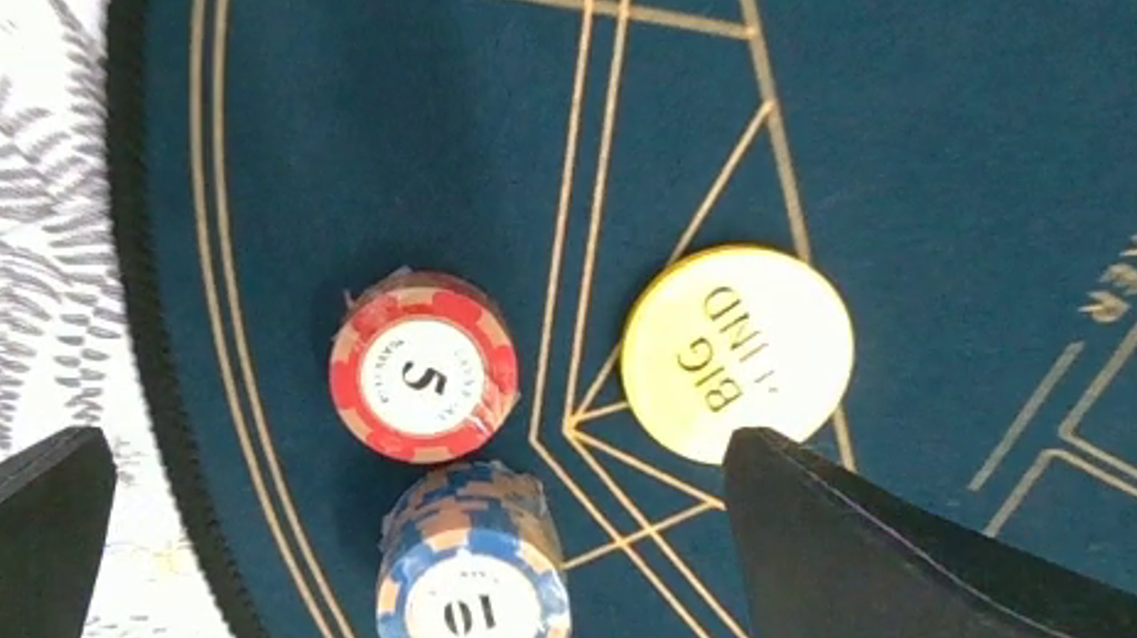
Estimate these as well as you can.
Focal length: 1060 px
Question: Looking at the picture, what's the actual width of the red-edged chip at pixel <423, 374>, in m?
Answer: About 0.040 m.

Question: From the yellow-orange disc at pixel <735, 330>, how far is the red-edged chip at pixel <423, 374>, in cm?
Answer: 6.9 cm or so.

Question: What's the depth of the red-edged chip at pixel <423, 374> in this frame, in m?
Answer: Estimated at 0.225 m.

